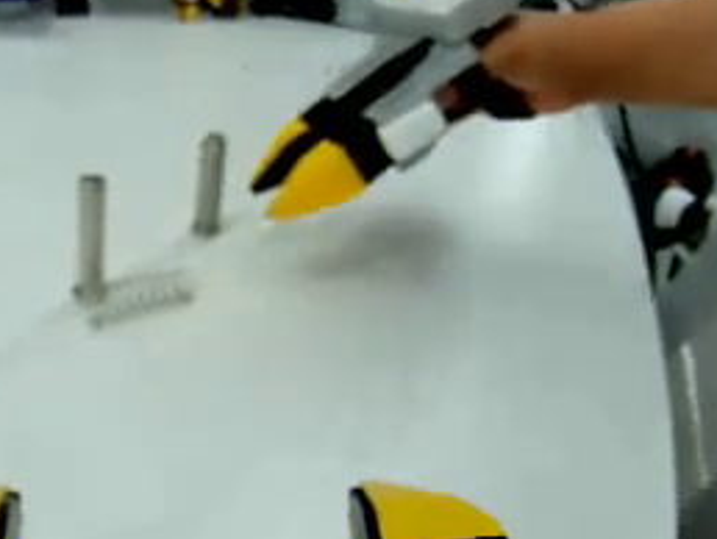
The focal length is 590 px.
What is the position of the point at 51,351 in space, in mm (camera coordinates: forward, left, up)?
(208, 118, -35)

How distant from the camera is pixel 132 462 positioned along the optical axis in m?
0.17

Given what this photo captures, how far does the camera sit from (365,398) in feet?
0.77

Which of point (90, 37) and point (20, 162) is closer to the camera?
point (20, 162)

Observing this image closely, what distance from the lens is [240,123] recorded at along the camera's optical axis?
543 millimetres

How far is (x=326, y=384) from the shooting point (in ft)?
0.77

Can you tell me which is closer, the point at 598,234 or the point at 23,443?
the point at 23,443

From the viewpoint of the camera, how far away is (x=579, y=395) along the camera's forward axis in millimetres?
264

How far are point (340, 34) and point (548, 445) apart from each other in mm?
1482

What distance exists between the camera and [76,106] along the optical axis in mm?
505

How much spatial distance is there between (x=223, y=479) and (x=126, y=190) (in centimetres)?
24.0

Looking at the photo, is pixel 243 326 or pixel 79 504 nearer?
pixel 79 504

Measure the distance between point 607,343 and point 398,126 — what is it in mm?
167

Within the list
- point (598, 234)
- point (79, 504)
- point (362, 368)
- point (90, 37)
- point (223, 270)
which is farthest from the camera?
point (90, 37)

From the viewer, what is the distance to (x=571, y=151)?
728 mm

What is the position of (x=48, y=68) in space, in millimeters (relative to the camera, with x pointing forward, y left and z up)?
(647, 387, 261)

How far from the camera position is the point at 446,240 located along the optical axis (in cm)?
38.8

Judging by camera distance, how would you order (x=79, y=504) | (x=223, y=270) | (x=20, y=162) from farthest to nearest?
(x=20, y=162)
(x=223, y=270)
(x=79, y=504)

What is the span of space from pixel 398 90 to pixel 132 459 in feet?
0.70

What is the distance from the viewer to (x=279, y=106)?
62.9 cm

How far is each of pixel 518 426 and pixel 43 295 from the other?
215 millimetres

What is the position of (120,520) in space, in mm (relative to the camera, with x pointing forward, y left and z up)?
(154, 65, -76)

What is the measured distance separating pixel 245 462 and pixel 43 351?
0.09 metres
